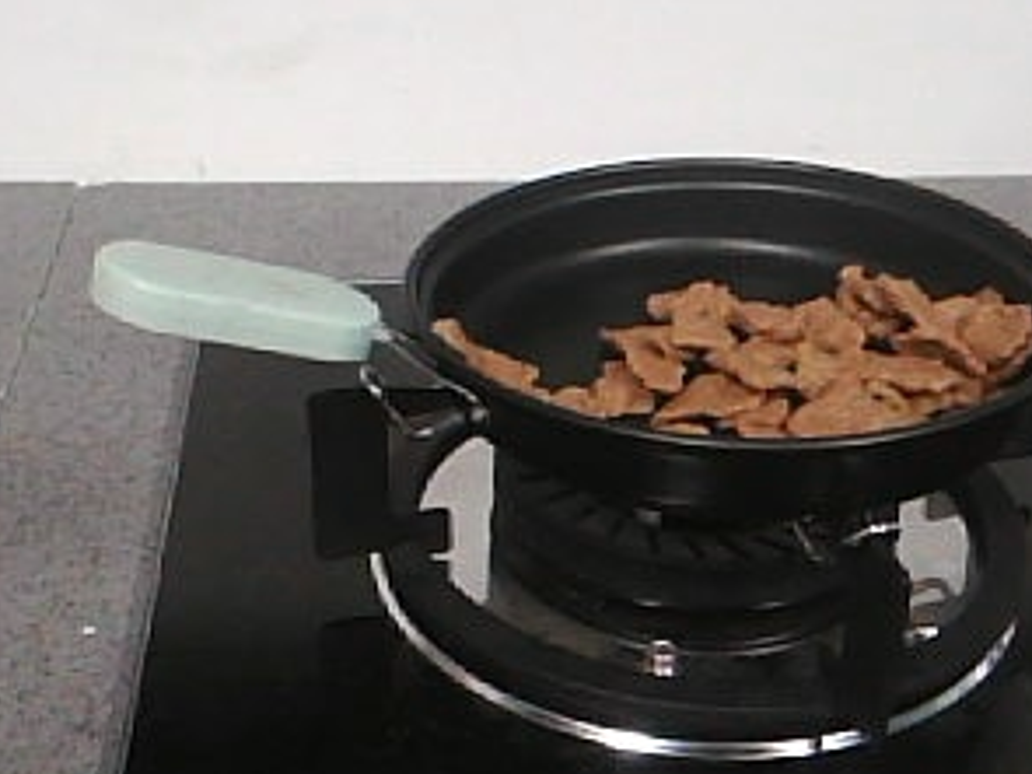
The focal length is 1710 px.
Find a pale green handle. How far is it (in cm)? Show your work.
Pixel: (180, 292)
Opposite edges: (92, 274), (383, 332)
Size in pixels = √((383 - 92)² + (332 - 274)²) = 297 px
Physical size ≈ 6.5 cm
Distance = focal length · physical size / size in pixels = 1710 · 6.5 / 297 = 37.4 cm
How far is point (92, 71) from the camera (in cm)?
67.9
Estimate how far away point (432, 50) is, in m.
0.68
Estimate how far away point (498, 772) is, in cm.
40.4
